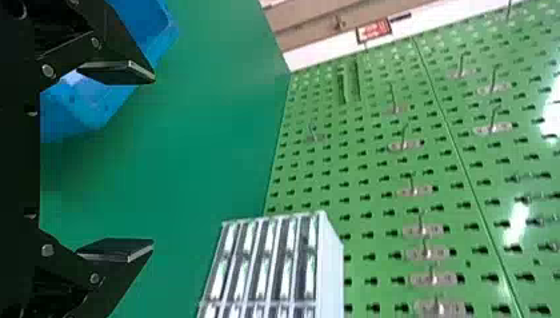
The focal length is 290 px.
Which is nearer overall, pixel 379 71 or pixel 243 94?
pixel 243 94

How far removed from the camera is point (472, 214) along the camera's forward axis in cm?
56.8

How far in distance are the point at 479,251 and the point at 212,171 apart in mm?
541

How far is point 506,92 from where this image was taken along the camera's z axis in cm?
73.4

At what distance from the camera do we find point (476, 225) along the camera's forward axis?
55.5 centimetres

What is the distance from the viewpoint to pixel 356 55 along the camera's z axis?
1.159 metres

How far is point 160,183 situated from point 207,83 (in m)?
0.280

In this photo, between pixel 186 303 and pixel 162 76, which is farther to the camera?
pixel 162 76

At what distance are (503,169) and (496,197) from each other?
0.074 meters

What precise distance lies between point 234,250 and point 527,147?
65.6 centimetres

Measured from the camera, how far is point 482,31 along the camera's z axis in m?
0.941

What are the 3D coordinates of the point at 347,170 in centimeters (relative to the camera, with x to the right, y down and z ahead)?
(18.5, 3.1, 79.1)

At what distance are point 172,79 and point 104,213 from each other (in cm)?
28.3

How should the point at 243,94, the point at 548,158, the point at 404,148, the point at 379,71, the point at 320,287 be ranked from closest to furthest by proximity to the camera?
the point at 320,287
the point at 548,158
the point at 404,148
the point at 243,94
the point at 379,71

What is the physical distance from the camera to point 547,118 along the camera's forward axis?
640 millimetres

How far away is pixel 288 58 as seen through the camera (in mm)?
1633

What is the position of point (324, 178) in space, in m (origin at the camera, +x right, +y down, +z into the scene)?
(0.121, 0.053, 0.784)

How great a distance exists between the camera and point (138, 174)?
439mm

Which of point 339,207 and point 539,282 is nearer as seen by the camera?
point 539,282

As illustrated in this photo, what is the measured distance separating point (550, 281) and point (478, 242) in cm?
10.6

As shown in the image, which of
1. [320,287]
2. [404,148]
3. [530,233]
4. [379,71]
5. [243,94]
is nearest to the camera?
[320,287]

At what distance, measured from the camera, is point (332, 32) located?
5.426ft

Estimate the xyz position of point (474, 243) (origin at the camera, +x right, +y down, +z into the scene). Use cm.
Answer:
(36.3, 15.8, 53.0)
